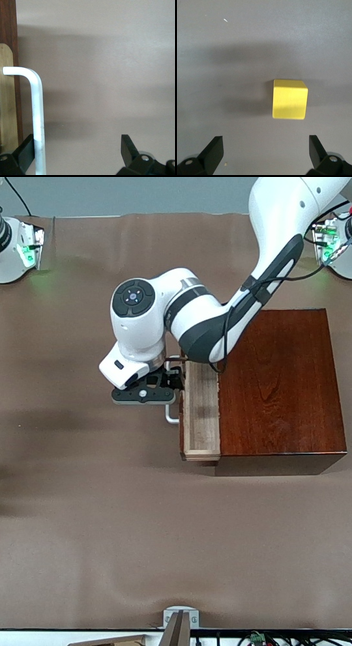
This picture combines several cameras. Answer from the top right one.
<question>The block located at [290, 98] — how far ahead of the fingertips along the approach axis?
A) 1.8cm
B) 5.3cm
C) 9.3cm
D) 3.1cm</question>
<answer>B)</answer>
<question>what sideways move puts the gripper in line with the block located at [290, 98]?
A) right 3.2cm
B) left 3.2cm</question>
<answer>A)</answer>
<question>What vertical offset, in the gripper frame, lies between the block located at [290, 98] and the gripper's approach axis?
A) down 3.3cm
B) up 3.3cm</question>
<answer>B)</answer>
